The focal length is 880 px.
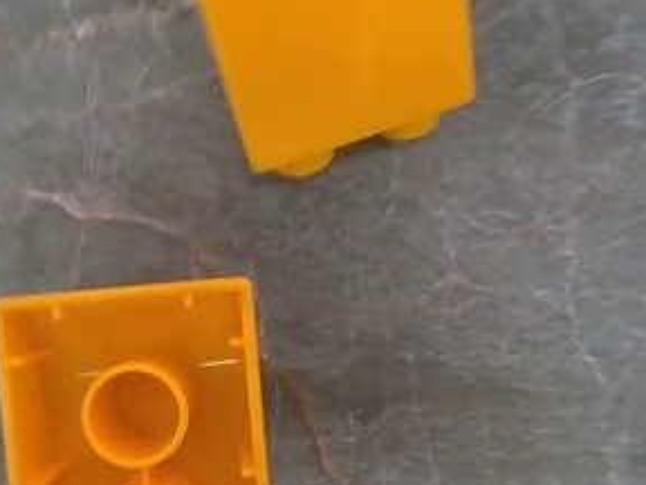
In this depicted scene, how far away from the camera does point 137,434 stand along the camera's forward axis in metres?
0.111

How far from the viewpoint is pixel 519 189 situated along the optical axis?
13.3 centimetres

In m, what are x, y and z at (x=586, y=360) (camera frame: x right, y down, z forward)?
(0.039, 0.018, 0.133)

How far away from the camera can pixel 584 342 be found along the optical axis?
0.437 feet

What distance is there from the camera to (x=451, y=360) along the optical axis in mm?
132

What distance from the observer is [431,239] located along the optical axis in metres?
0.132

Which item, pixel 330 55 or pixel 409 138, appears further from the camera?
pixel 409 138

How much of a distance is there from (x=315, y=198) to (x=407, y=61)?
0.089ft

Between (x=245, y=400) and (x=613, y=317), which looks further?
(x=613, y=317)

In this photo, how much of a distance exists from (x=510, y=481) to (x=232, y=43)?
76 mm

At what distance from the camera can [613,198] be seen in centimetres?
13.4

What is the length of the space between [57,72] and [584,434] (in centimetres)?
9.5

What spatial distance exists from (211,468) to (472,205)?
5.4 cm

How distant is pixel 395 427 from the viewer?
13.1 centimetres

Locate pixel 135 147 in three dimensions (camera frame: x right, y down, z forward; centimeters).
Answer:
(-2.7, -1.4, 12.9)

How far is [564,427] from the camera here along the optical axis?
0.133 metres

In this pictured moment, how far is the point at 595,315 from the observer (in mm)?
133

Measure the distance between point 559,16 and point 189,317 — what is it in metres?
0.071

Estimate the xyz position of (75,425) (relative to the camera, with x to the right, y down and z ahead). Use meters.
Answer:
(-0.032, 0.024, 0.112)
